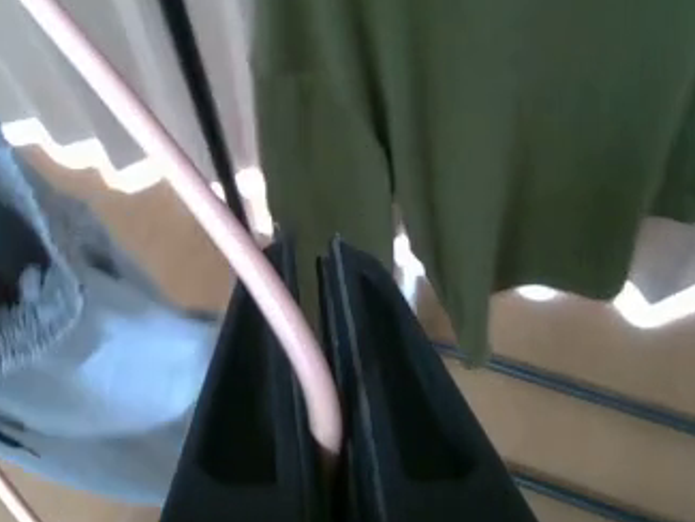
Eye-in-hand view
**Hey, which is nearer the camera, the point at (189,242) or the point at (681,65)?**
point at (681,65)

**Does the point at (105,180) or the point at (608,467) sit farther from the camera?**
point at (105,180)

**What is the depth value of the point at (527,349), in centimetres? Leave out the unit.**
106.2

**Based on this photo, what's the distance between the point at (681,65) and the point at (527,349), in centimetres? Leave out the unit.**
64.5

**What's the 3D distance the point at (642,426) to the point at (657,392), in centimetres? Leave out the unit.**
5.6

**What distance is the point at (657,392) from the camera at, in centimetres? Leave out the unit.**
102.9

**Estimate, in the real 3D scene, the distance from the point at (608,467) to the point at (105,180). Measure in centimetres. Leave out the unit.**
91.2

